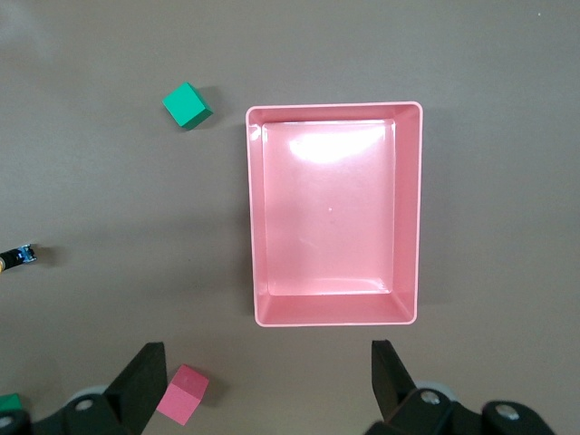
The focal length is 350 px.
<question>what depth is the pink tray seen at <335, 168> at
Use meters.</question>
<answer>around 0.587 m</answer>
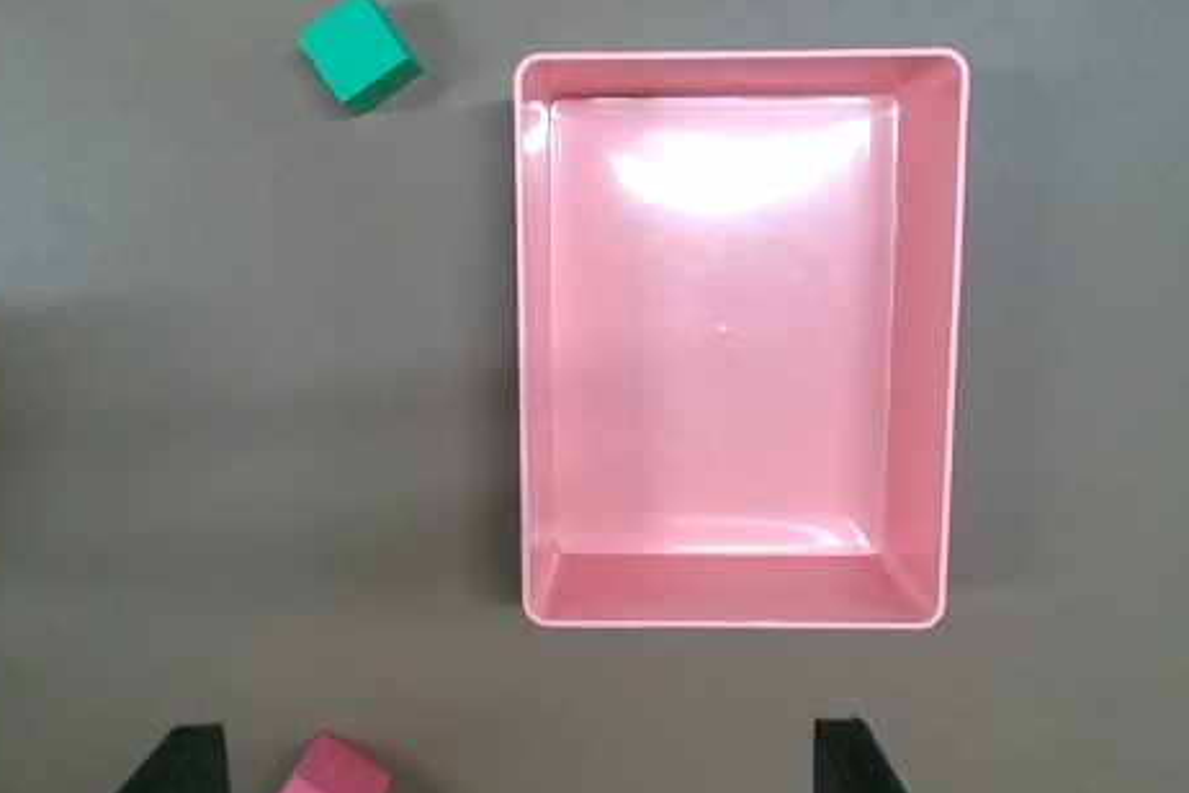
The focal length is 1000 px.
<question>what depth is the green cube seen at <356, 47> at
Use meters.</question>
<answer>around 0.589 m</answer>
